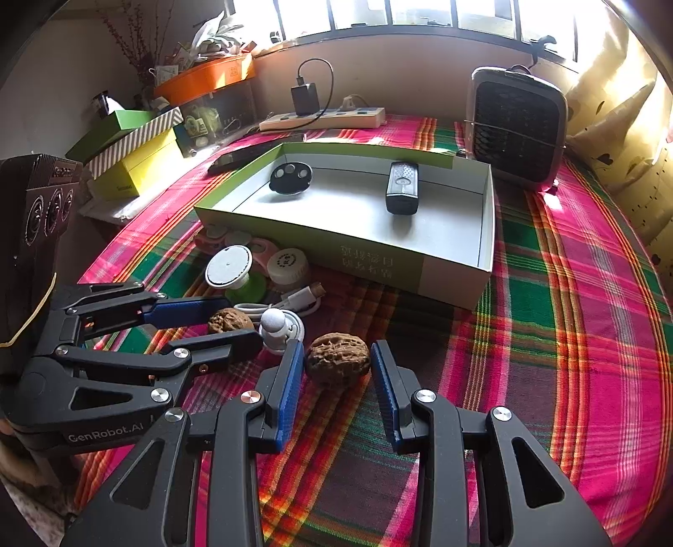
Compared with the soft plaid tablecloth @ <546, 336>, is the point at <491, 126> closer to the camera?
No.
how far away is the point at <491, 126> from the point at <475, 244>
Best guess: 147 millimetres.
Compute the depth of the point at <475, 244> in camera coordinates.
Close to 176 millimetres.
Hey, which is nearer the camera, the point at <274, 188> or the point at <178, 192>?
It looks like the point at <274, 188> is nearer.
depth of the point at <252, 365>
Close to 141 millimetres.
